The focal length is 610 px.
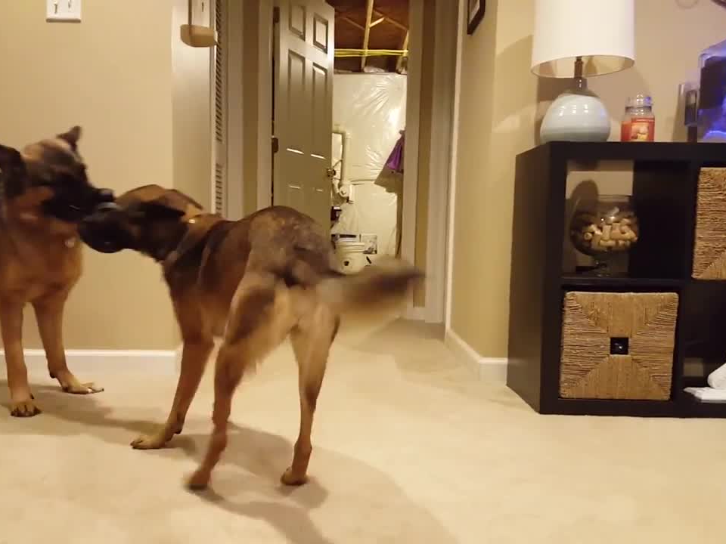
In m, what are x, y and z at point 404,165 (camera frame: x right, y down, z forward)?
(0.26, -0.66, 3.79)

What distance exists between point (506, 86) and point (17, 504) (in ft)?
6.31

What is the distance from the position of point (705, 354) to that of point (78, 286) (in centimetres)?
228

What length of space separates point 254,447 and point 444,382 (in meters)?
0.92

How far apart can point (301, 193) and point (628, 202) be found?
2.36m

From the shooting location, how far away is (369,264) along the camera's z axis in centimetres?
104

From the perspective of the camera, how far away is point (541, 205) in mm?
1868

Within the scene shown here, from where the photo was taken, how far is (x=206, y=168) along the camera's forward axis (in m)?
2.67

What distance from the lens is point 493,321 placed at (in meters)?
2.24

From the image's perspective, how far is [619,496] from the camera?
4.16ft

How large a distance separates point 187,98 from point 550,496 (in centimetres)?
187

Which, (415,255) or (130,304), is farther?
(415,255)

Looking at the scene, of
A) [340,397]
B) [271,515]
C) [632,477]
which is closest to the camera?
[271,515]

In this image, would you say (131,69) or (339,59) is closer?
(131,69)

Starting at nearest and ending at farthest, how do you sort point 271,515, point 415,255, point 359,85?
1. point 271,515
2. point 415,255
3. point 359,85

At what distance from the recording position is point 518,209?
213cm

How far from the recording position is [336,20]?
239 inches

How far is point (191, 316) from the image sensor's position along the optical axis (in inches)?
51.0

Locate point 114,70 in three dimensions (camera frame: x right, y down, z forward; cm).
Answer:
(-86, -70, 206)

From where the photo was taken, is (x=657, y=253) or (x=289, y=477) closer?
(x=289, y=477)

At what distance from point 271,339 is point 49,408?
3.20ft

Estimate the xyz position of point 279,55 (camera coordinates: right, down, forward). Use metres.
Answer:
(-0.51, -1.32, 3.68)

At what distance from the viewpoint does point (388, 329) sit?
335 cm
